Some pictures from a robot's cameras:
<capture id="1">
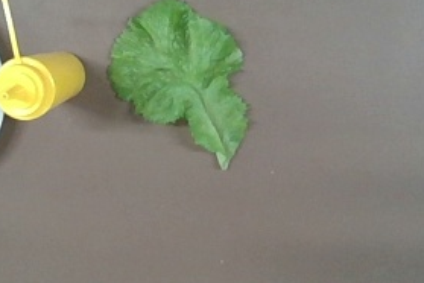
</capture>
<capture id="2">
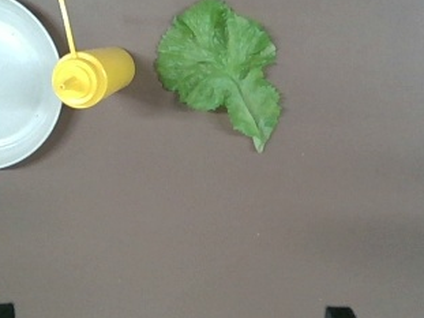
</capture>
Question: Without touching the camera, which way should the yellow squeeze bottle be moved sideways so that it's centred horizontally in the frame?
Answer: right

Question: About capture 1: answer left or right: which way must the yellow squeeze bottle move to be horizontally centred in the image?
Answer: right

